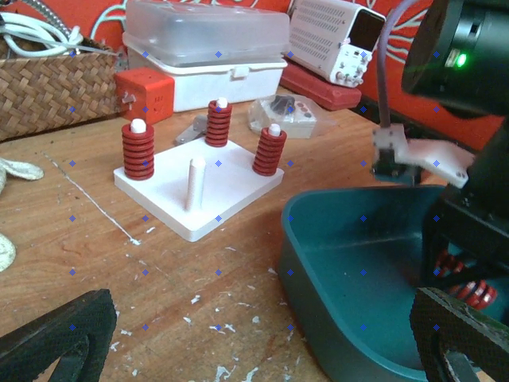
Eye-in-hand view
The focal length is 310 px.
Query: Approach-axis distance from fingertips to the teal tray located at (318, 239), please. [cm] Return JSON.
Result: {"answer_cm": 18.3}
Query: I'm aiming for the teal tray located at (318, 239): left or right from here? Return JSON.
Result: {"answer": "right"}
